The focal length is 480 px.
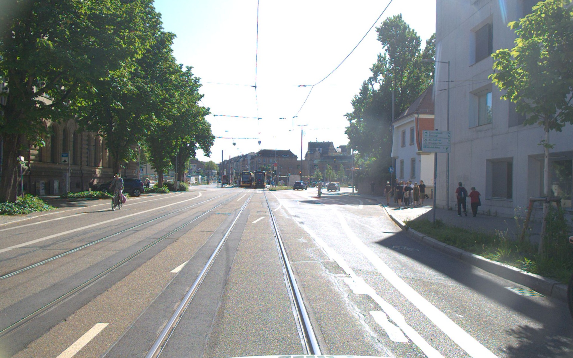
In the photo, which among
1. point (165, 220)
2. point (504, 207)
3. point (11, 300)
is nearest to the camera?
point (11, 300)

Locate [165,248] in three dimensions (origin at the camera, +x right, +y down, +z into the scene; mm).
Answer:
(-2846, 1549, 10886)

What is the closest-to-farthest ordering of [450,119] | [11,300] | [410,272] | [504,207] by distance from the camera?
[11,300], [410,272], [504,207], [450,119]

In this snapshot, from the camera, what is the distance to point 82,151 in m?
44.2

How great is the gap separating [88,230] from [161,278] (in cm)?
801

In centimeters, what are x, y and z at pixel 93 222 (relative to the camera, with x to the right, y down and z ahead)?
(-711, 159, 1734)

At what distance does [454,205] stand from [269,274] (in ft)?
75.2

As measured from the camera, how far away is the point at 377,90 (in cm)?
6641

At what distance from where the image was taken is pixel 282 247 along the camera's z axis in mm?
11504

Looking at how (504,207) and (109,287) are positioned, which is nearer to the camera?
(109,287)

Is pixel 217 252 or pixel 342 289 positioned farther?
pixel 217 252

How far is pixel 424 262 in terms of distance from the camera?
9.67 metres

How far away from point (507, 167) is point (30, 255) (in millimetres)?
20570

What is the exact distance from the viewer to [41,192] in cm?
3471

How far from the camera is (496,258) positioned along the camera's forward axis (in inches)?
382

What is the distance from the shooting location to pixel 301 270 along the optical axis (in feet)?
27.4

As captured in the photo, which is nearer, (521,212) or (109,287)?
(109,287)

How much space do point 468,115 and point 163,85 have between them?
21.1 metres

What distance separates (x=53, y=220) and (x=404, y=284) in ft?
50.1

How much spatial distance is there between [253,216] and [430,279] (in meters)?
13.4

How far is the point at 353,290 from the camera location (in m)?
6.77

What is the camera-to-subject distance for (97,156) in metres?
49.4

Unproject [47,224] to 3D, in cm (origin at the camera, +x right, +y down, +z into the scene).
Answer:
(-858, 162, 1694)
